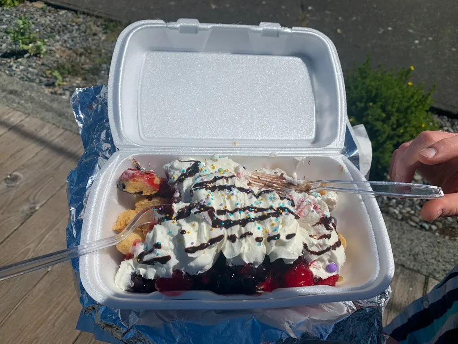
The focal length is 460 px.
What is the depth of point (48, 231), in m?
0.54
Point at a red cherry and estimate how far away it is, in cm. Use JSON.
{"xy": [174, 282], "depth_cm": 32.6}
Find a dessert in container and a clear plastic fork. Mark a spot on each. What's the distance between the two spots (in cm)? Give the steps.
Dessert in container: pixel (240, 125), depth ≈ 41.7 cm
Clear plastic fork: pixel (347, 187), depth ≈ 38.1 cm
Offset in the image plane ≈ 10.3 cm
Depth offset = 41.7 - 38.1 = 3.6 cm
Total distance = √(offset in the image plane² + depth offset²) = √(10.3² + 3.6²) = 10.9 cm
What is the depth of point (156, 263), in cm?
32.8
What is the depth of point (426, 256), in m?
0.54
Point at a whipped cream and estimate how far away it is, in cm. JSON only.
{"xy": [234, 225], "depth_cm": 33.1}
